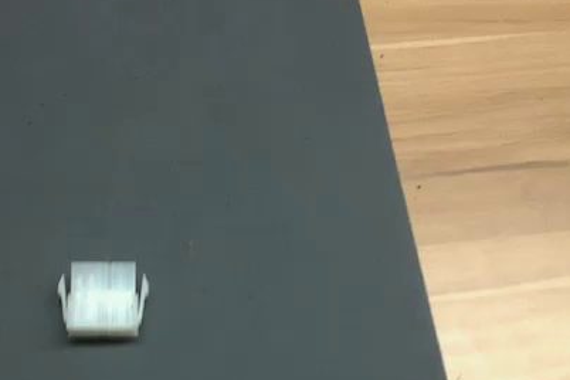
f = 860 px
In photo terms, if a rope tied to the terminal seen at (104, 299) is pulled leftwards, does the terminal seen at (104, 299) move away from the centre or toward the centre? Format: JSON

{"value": "away from the centre"}

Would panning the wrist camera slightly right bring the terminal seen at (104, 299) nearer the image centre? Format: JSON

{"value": "no"}

